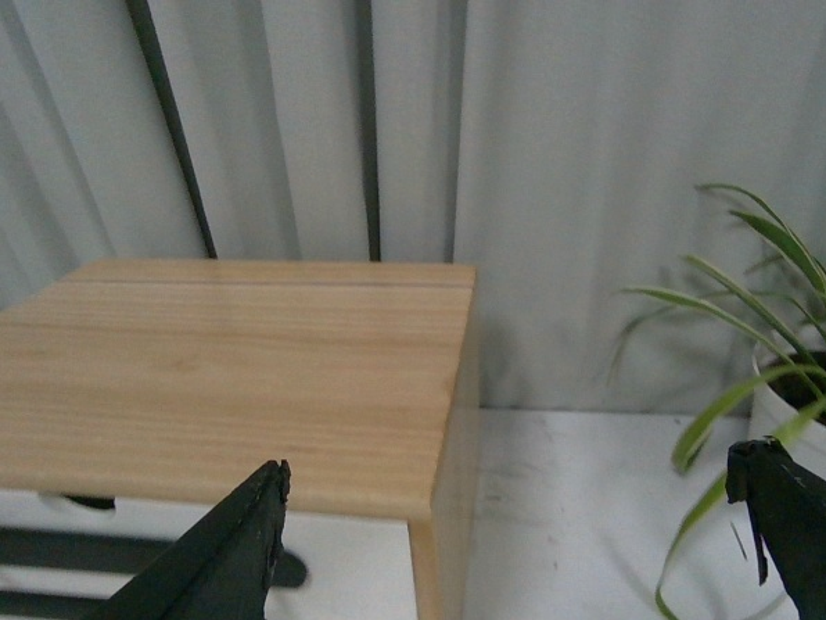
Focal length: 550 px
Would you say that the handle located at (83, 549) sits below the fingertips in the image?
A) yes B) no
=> A) yes
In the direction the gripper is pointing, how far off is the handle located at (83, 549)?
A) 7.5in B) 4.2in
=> B) 4.2in
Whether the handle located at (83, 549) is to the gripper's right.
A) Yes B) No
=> B) No
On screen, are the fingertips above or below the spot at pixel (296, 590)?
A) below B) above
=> B) above
